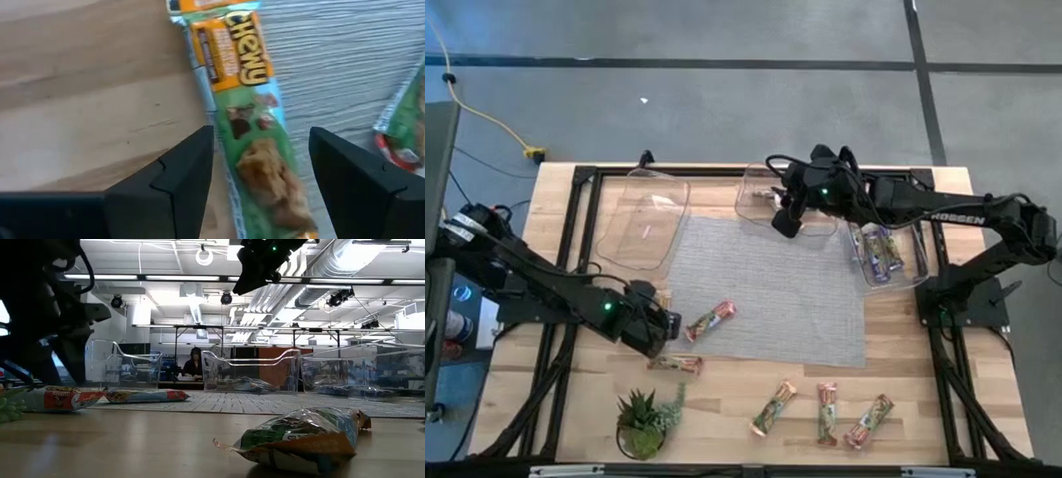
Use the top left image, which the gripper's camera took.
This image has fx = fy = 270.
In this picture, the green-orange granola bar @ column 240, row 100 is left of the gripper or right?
Left.
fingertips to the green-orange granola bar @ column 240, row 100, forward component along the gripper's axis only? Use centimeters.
0.9 centimeters.
